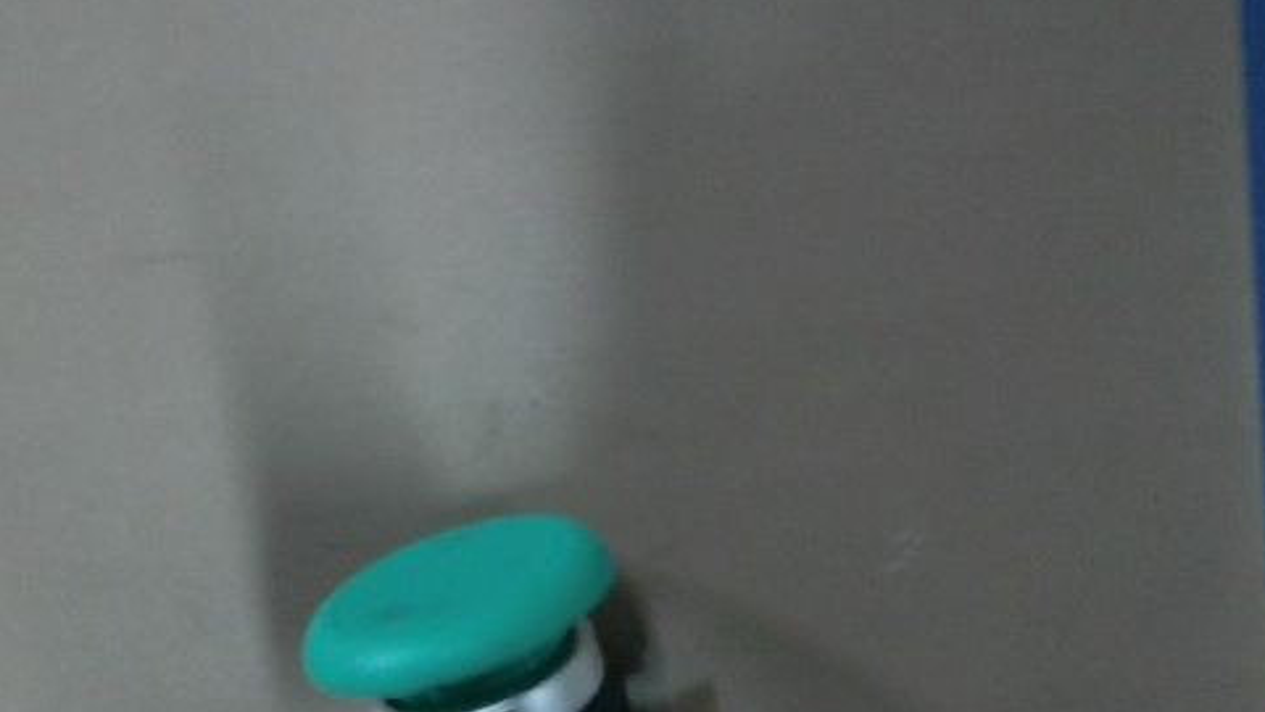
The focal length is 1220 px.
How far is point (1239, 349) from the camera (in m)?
0.156
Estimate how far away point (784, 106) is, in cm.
15.4
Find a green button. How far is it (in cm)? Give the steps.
Position in the image: (473, 602)
Endpoints: (307, 663), (610, 556)
Size in the image = sqrt((610 - 307)**2 + (663 - 556)**2) = 321 px
Real size ~ 3.8 cm
Depth = focal length * real size / size in the image = 1220 * 3.8 / 321 = 14.4 cm
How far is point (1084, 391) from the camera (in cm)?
15.8
